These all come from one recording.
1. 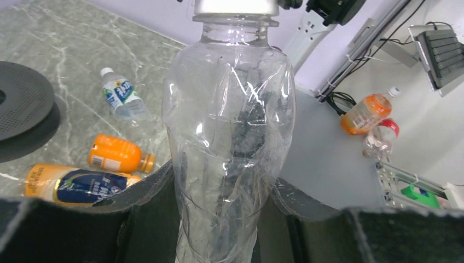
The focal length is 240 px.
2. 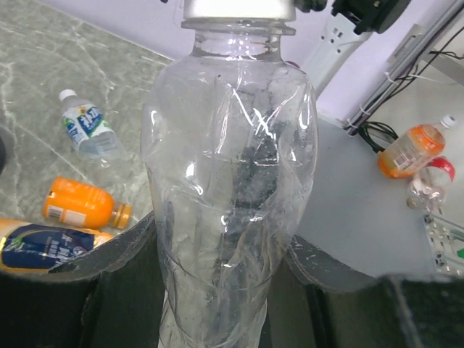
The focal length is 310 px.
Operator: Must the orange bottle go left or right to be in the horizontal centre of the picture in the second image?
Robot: Right.
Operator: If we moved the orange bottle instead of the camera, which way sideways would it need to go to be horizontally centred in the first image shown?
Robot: Right.
